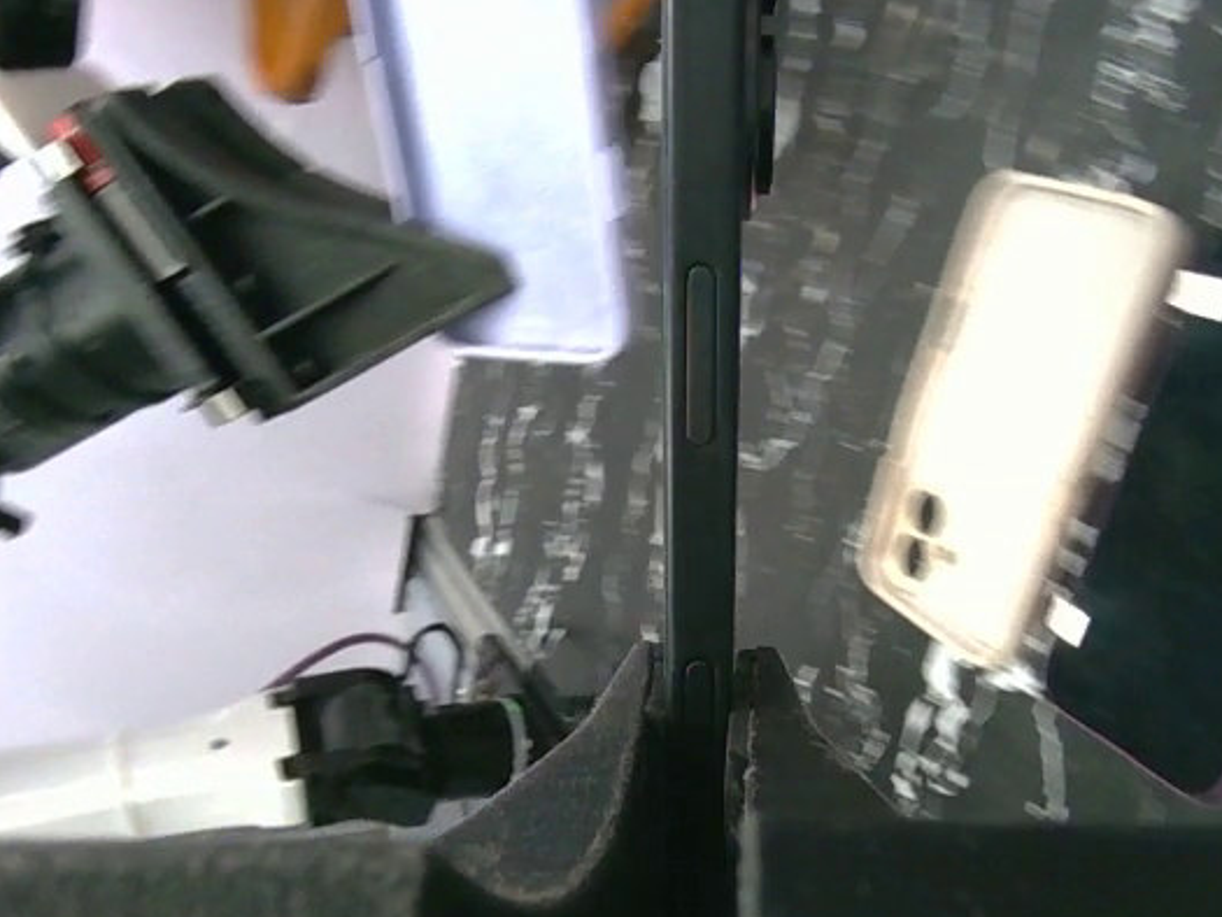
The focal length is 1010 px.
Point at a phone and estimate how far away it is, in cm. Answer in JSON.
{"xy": [1032, 361], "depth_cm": 32.5}
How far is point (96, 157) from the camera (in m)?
0.284
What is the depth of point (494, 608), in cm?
72.5
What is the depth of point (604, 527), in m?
0.582
